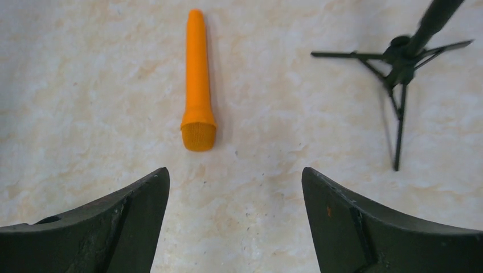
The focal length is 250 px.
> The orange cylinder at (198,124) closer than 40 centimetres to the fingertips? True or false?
True.
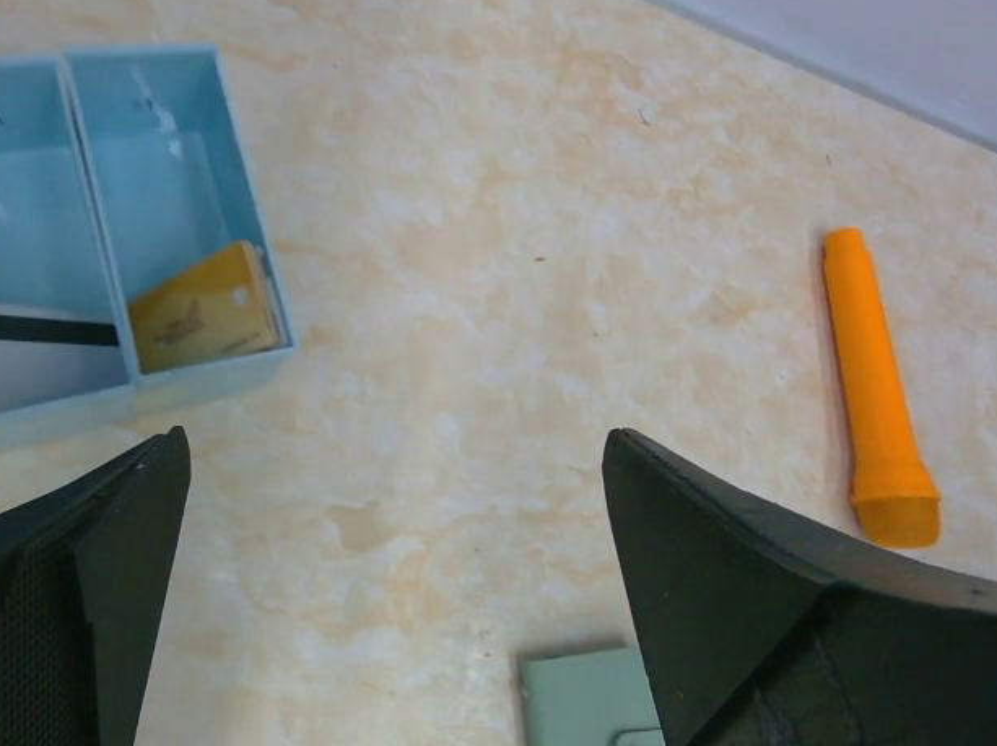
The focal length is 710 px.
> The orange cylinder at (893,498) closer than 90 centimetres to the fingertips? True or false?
True.
